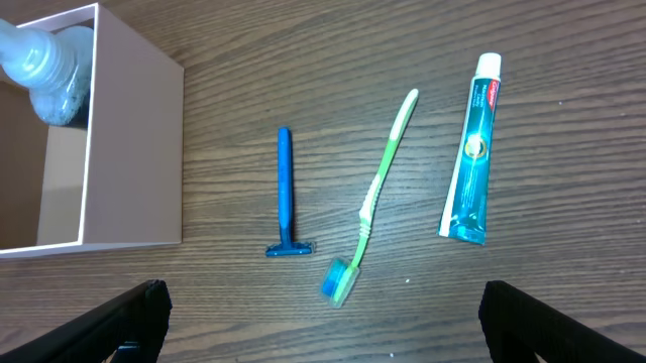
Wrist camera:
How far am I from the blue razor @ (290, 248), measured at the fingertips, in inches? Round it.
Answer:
7 inches
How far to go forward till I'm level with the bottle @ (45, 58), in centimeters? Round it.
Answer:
16 centimeters
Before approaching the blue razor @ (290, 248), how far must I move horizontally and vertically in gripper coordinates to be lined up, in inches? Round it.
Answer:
Left 1 inch, down 4 inches
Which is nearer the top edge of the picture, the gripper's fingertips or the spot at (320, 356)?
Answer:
The gripper's fingertips
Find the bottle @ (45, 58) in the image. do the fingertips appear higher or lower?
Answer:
Lower
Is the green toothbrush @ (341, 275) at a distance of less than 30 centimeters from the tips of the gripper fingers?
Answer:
Yes
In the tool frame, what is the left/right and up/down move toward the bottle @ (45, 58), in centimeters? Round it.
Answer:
Left 19 centimeters, up 5 centimeters
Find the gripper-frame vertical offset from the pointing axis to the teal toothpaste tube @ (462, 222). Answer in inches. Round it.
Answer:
Down 2 inches
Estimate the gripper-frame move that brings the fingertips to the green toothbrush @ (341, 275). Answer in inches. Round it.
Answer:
Right 1 inch, down 4 inches, forward 5 inches
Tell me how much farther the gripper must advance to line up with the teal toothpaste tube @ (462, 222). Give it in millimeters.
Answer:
137 millimeters
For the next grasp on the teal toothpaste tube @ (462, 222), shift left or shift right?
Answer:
Right
